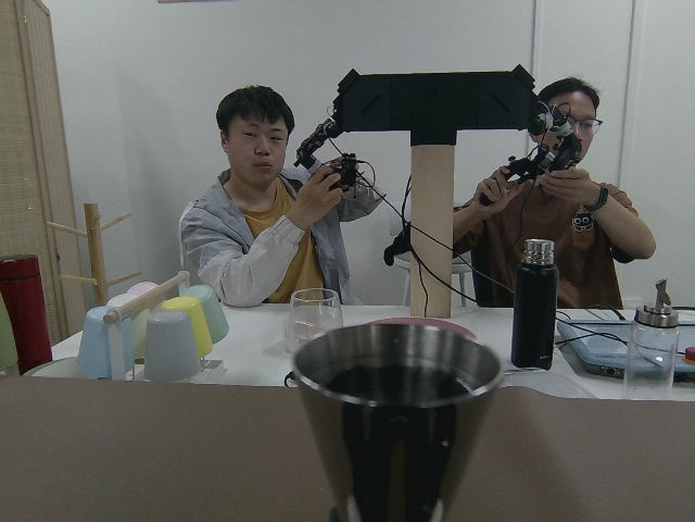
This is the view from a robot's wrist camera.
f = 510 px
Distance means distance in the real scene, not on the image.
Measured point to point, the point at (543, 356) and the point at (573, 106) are 0.88 metres apart.
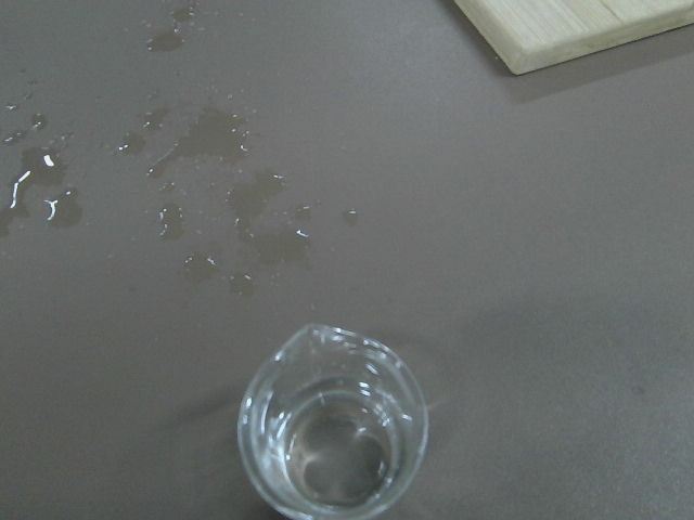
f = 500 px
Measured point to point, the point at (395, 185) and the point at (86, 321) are 0.15 metres apart.
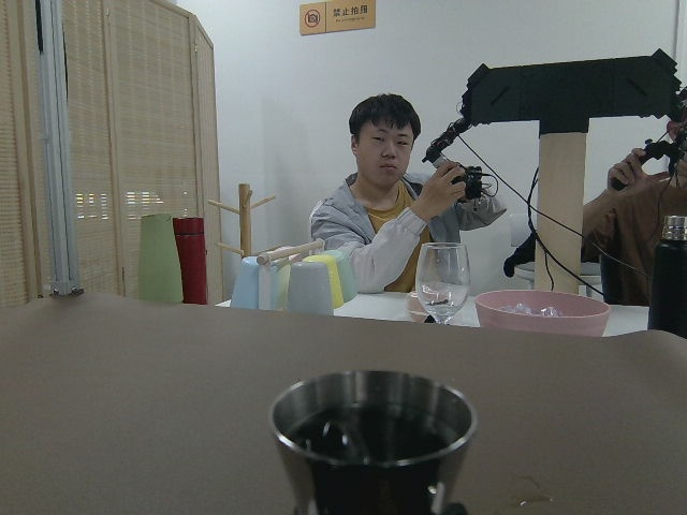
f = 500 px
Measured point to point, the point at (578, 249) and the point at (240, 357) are 0.87 metres apart.
